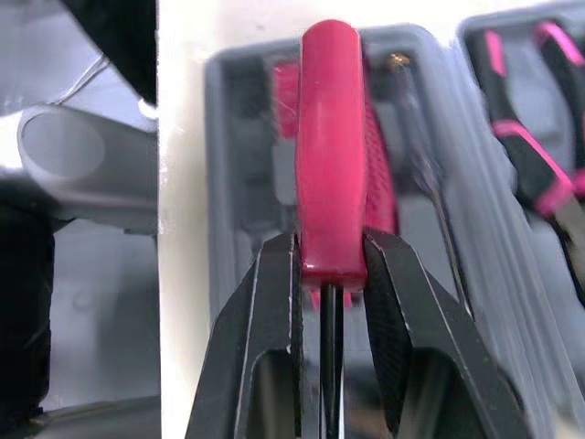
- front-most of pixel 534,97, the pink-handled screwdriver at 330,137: pink-handled screwdriver at 330,137
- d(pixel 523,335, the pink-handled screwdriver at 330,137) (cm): 10.8
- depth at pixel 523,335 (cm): 13.4
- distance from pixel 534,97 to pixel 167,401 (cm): 21.4
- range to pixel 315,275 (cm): 8.5
